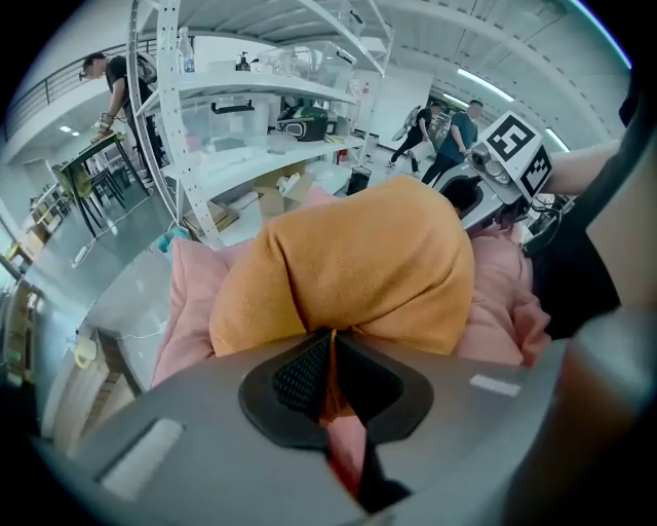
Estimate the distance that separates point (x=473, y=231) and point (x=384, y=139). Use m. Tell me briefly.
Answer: Looks like 5.630 metres.
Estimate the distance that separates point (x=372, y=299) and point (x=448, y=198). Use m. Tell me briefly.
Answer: Looks like 0.230 metres.
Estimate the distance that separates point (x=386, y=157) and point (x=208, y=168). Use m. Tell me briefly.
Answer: Looks like 4.388 metres.
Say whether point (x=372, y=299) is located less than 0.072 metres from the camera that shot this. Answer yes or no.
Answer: No.
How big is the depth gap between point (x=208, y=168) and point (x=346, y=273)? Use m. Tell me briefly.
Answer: 0.380 metres.
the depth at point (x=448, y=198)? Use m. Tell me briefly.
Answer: 0.209 metres from the camera.
